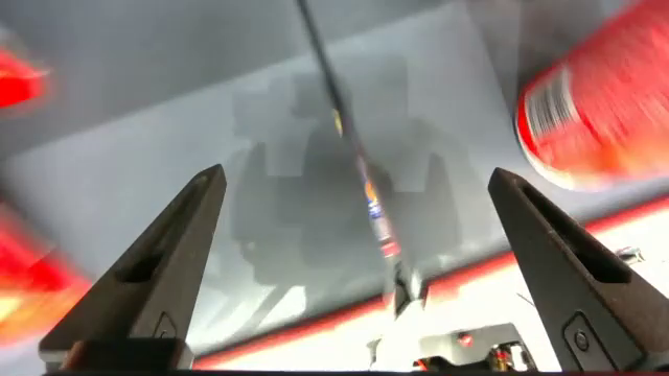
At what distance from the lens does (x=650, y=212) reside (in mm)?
183

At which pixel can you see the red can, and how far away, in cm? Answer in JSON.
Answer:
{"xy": [601, 94], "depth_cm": 12.6}

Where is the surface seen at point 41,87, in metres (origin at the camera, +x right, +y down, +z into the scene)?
(-0.174, -0.066, 0.201)

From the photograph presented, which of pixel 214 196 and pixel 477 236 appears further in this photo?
pixel 477 236

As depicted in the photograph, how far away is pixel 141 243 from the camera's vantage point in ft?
0.287

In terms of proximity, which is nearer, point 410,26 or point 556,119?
point 556,119

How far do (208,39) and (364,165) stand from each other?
121mm

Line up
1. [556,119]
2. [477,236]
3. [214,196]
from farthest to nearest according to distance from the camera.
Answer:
[477,236] → [556,119] → [214,196]

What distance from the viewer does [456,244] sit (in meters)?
0.182

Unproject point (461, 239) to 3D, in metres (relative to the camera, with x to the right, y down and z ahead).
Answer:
(0.068, 0.022, 0.182)

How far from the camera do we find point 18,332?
17.7cm

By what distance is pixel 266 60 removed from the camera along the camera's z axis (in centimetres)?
20.1

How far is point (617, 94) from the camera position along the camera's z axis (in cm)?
12.0

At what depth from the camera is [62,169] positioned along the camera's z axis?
19.4cm

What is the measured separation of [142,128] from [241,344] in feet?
0.437

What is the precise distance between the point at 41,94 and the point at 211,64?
10.2 cm

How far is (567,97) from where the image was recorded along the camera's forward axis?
0.145 m
